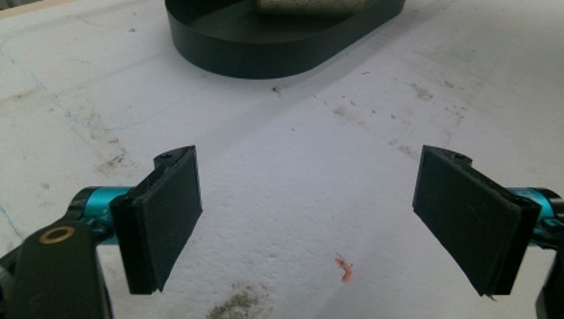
**Question:** Is distance camera to pixel 318,294 smaller than 9 cm?
**Answer:** No

**Question:** What's the camera's distance to pixel 146,231? No need to be exact.
**Answer:** About 7 cm from the camera.

**Question:** Which sits in front relative to the camera, pixel 214,88 or pixel 428,19?
**Answer:** Pixel 214,88 sits closer.

**Question:** Find the distance between pixel 495,279 and the camera. No need to be exact.
**Answer:** 7 cm from the camera.

**Question:** What's the distance to pixel 109,158 from the camera position? No need to be exact.
**Answer:** 17 cm.

**Question:** For this image, determine the depth of pixel 77,158. No need to be exact.
**Answer:** About 17 cm from the camera.

